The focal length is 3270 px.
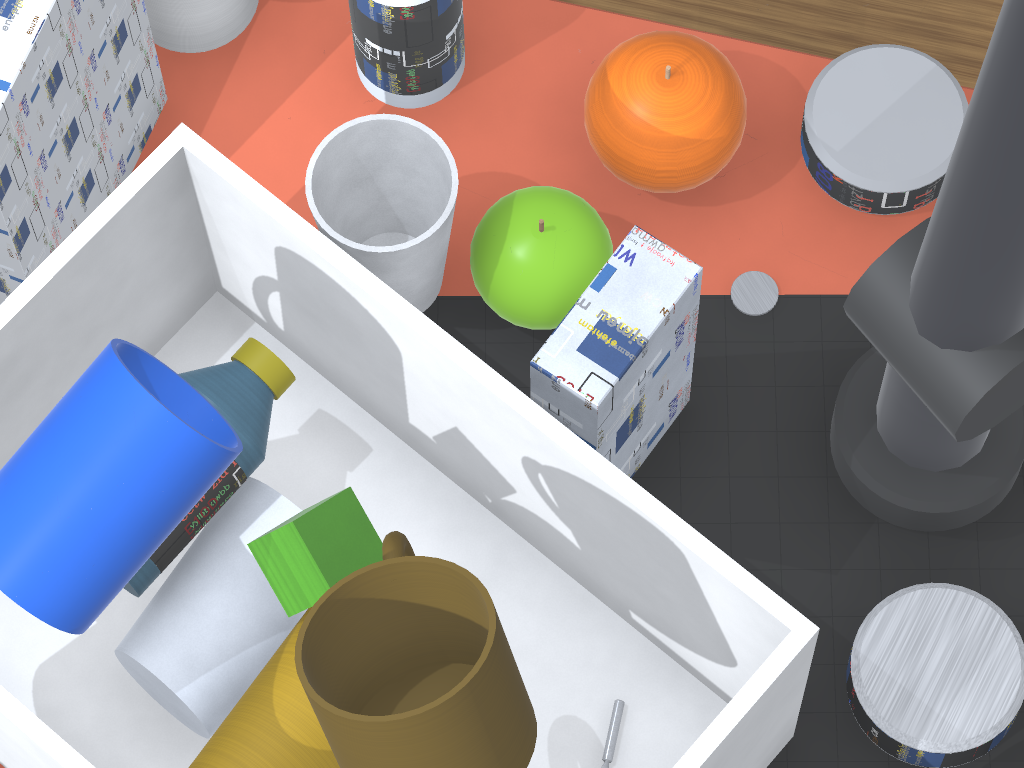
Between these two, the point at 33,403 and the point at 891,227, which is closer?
the point at 33,403

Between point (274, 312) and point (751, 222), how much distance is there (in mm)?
254

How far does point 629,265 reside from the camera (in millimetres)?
1500

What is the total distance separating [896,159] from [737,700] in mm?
366

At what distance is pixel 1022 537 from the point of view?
162.2cm

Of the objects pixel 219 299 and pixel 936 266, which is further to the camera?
pixel 219 299

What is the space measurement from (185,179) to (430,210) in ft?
0.494

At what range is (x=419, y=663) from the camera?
1469 mm

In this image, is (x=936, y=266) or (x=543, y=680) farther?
(x=543, y=680)

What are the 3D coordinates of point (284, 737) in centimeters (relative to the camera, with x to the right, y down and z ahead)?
(-10.1, 15.8, 146.0)

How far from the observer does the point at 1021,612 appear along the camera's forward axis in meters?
1.608

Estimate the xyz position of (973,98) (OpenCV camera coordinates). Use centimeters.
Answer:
(18.6, -11.5, 131.8)

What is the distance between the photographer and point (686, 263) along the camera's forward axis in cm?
150.0

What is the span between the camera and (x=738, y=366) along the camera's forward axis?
1659 millimetres

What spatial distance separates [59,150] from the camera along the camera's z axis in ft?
5.166

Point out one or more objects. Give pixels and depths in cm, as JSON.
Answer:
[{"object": "box", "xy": [624, 352], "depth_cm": 148.3}, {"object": "mug", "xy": [408, 662], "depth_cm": 146.7}]

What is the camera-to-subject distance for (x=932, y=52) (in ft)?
6.797

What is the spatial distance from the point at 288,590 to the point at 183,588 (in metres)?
0.064
